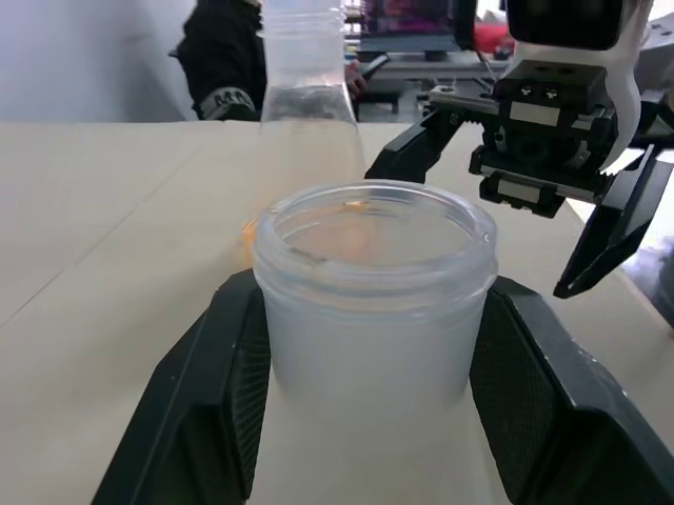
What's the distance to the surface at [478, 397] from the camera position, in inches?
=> about 3.1 in
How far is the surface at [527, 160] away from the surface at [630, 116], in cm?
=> about 4.0 cm
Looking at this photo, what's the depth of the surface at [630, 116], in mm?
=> about 161 mm
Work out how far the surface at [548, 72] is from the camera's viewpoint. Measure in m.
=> about 0.160 m
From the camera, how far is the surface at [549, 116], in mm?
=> about 157 mm
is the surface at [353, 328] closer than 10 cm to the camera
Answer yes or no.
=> yes
